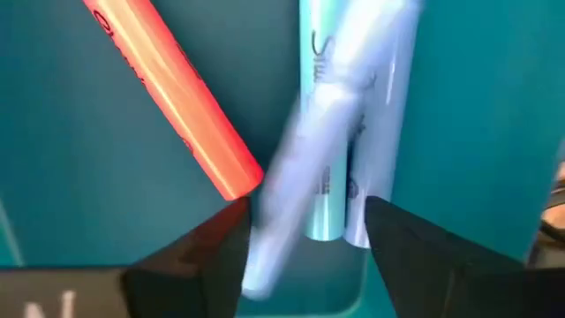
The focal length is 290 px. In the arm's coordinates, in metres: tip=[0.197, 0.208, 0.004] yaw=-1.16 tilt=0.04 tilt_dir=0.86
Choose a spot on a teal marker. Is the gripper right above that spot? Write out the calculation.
Teal marker: at (330, 208)
Going straight down, the gripper lands at: (311, 211)
Error right in the image ≈ 0.008 m
Error up in the image ≈ 0.001 m
Image right, in the arm's axes = (cos(yaw), sin(yaw)) = (cos(-1.16), sin(-1.16)) = (0.399, -0.917)
Image up, in the arm's axes = (-sin(yaw), cos(yaw)) = (0.917, 0.399)
Move = error right × image right + error up × image up = 0.008 × (0.399, -0.917) + 0.001 × (0.917, 0.399) = (0.004, -0.007) m
Goal = tip + move = (0.197, 0.208) + (0.004, -0.007) = (0.201, 0.201) m
Length of the move = √(0.004² + (-0.007)²) = 0.008 m
Lined up (within 0.02 m)? 0.008 < 0.02, so yes
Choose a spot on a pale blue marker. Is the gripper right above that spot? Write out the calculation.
Pale blue marker: at (331, 132)
Going straight down, the gripper lands at: (311, 211)
Error right in the image ≈ 0.006 m
Error up in the image ≈ 0.031 m
Image right, in the arm's axes = (cos(yaw), sin(yaw)) = (cos(-1.16), sin(-1.16)) = (0.399, -0.917)
Image up, in the arm's axes = (-sin(yaw), cos(yaw)) = (0.917, 0.399)
Move = error right × image right + error up × image up = 0.006 × (0.399, -0.917) + 0.031 × (0.917, 0.399) = (0.031, 0.007) m
Goal = tip + move = (0.197, 0.208) + (0.031, 0.007) = (0.228, 0.215) m
Length of the move = √(0.031² + 0.007²) = 0.032 m
Lined up (within 0.02 m)? 0.032 ≥ 0.02, so no
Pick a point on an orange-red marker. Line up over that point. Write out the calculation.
Orange-red marker: at (172, 102)
Going straight down, the gripper lands at: (311, 211)
Error right in the image ≈ -0.047 m
Error up in the image ≈ 0.042 m
Image right, in the arm's axes = (cos(yaw), sin(yaw)) = (cos(-1.16), sin(-1.16)) = (0.399, -0.917)
Image up, in the arm's axes = (-sin(yaw), cos(yaw)) = (0.917, 0.399)
Move = error right × image right + error up × image up = -0.047 × (0.399, -0.917) + 0.042 × (0.917, 0.399) = (0.020, 0.060) m
Goal = tip + move = (0.197, 0.208) + (0.020, 0.060) = (0.217, 0.268) m
Length of the move = √(0.020² + 0.060²) = 0.063 m
Already lined up (within 0.02 m)? 0.063 ≥ 0.02, so no
